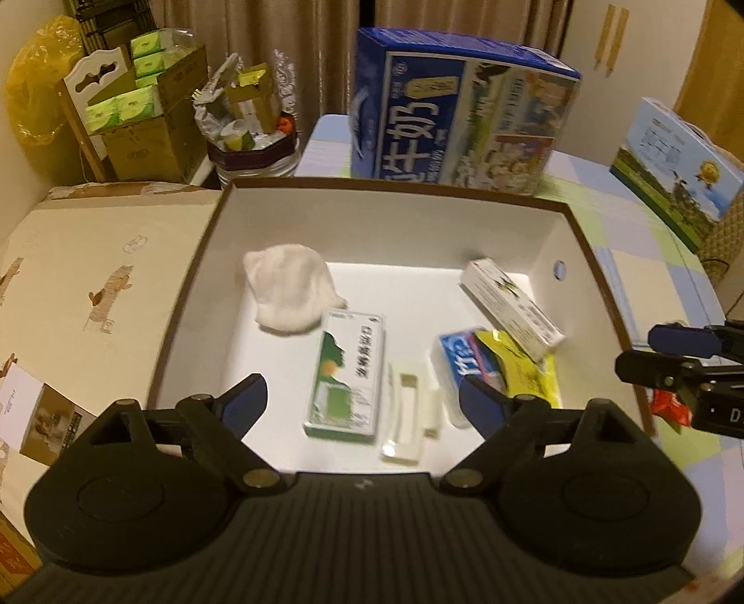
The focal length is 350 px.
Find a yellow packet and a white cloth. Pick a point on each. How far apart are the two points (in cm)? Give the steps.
Yellow packet: pixel (525, 366), depth ≈ 28.7 cm
White cloth: pixel (288, 288), depth ≈ 32.1 cm
Gap in the image plane ≈ 22.9 cm
Depth gap = 32.1 - 28.7 = 3.4 cm
Straight-line distance = √(gap in the image plane² + depth gap²) = √(22.9² + 3.4²) = 23.2 cm
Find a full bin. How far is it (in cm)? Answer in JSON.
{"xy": [251, 135], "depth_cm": 93.8}
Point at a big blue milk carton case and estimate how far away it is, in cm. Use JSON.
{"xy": [456, 116], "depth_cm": 34.7}
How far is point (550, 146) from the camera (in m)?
0.416
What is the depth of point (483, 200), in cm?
31.3
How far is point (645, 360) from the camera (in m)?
0.136
